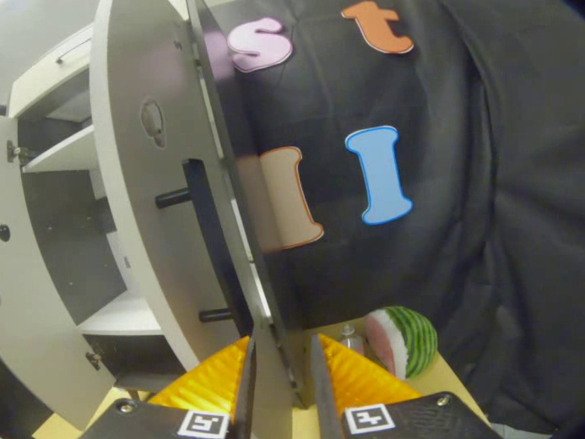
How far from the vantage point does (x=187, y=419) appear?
2.20 inches

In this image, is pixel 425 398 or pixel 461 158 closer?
pixel 425 398

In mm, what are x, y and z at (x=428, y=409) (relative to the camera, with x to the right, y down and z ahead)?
(43, 62, 57)

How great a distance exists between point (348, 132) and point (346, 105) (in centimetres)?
7.4

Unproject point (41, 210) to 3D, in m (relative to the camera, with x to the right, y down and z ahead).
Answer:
(-0.523, -0.041, 0.407)

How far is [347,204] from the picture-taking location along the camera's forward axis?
2.123 ft

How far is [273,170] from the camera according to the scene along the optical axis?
62.7 cm

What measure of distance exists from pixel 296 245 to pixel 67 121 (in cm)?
69.0

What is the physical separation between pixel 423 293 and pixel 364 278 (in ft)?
0.635

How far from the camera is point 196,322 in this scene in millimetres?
163

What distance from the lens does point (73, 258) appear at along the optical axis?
18.68 inches

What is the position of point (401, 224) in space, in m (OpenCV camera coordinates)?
(0.269, 0.007, 0.651)

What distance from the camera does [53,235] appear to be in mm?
432

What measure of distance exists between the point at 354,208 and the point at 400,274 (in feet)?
0.782

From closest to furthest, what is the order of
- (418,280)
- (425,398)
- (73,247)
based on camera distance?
(425,398)
(73,247)
(418,280)

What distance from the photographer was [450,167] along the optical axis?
1.978 feet

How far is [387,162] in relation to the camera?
61.7 centimetres

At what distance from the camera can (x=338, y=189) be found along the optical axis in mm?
639

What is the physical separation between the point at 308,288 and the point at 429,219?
36.9 centimetres

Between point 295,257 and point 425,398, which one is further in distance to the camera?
point 295,257

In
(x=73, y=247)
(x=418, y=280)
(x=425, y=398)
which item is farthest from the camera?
(x=418, y=280)

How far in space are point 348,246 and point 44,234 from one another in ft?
2.315
